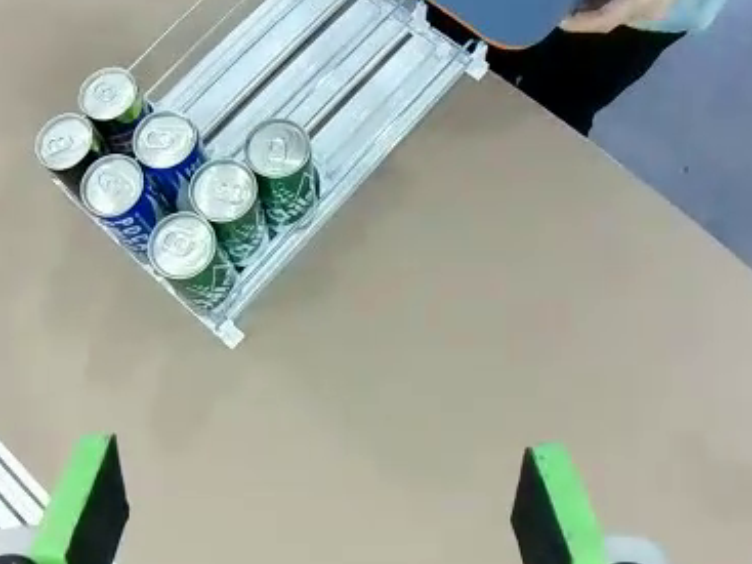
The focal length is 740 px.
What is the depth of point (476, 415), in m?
0.623
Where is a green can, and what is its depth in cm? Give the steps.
Location: (183, 253)
Endpoints: (170, 282), (216, 236)
Apparent size = sqrt((216 - 170)**2 + (282 - 236)**2) = 65 px
True size ~ 4.9 cm
Distance = focal length * true size / apparent size = 740 * 4.9 / 65 = 55.8 cm
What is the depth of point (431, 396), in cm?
63.1
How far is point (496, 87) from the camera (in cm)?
71.4
